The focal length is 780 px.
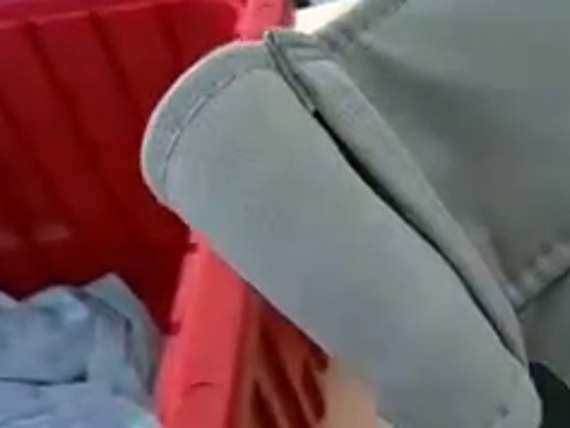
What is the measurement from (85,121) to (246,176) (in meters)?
0.37

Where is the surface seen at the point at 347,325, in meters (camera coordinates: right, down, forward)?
(0.006, 0.011, 0.076)

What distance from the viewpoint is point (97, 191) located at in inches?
18.04

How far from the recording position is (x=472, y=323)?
0.08 m

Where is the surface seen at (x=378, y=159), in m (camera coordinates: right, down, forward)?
(0.010, -0.006, 0.081)

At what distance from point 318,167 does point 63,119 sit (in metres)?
0.37

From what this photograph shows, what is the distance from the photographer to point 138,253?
482 millimetres

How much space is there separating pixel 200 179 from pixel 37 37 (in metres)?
0.35

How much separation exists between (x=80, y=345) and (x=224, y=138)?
39.7 centimetres

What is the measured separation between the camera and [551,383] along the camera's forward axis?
0.09 meters

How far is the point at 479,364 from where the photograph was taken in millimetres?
74

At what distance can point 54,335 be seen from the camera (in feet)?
1.51

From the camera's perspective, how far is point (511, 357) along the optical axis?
0.254 ft

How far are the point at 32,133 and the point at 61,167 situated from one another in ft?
0.08

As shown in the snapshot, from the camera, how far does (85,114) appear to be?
42.9 cm

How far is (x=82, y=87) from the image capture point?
419mm

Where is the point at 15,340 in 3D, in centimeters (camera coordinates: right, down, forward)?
(-14.6, 7.1, 45.8)
